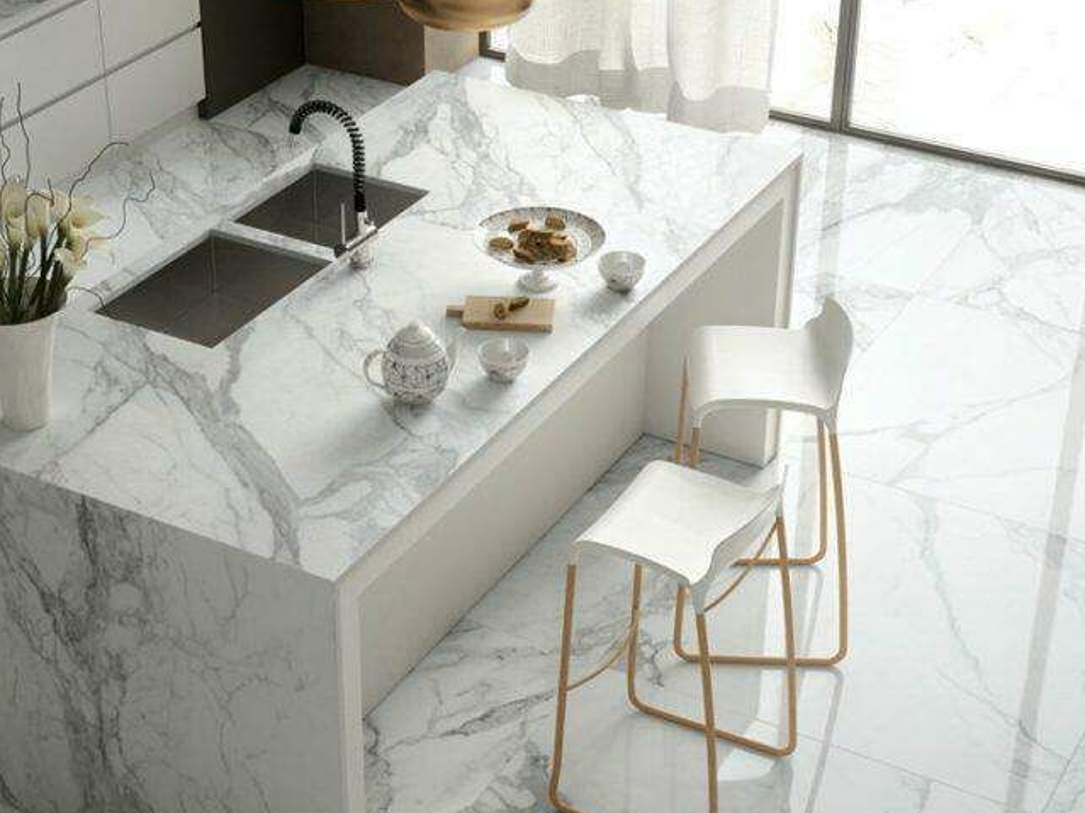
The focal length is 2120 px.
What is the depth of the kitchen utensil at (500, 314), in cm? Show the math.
Endpoints: (445, 312), (554, 314)
Actual size ~ 22.3 cm
Apparent size = sqrt((554 - 445)**2 + (314 - 312)**2) = 109 px
Distance = focal length * actual size / apparent size = 2120 * 22.3 / 109 = 433.7 cm
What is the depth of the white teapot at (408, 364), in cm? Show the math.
Endpoints: (438, 333), (386, 396)
Actual size ~ 15.7 cm
Apparent size = sqrt((438 - 386)**2 + (396 - 333)**2) = 82 px
Distance = focal length * actual size / apparent size = 2120 * 15.7 / 82 = 405.9 cm
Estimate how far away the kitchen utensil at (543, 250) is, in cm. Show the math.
Endpoints: (481, 243), (605, 243)
Actual size ~ 27.5 cm
Apparent size = 605 - 481 = 124 px
Distance = focal length * actual size / apparent size = 2120 * 27.5 / 124 = 470.2 cm
